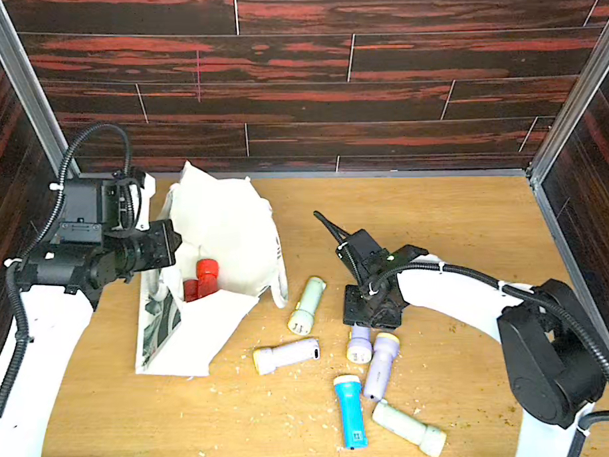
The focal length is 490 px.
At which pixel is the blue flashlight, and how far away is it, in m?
(350, 389), 0.853 m
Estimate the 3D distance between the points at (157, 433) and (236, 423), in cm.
13.6
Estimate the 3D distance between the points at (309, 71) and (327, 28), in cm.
10.3
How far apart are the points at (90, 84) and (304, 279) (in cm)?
61.9
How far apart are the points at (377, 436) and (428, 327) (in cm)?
24.1
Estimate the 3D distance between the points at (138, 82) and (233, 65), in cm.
21.2
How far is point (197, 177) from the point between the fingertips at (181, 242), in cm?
12.8
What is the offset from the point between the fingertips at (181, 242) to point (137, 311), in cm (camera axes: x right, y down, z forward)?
-11.2, 13.6, 14.7
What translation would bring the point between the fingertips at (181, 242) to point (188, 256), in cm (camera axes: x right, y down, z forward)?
-3.4, 3.9, 23.8
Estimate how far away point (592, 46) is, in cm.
98.4
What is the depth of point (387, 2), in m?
0.893
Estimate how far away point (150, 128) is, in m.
1.119
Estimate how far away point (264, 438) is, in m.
0.837
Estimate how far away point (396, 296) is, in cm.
68.6
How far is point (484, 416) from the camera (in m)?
0.854
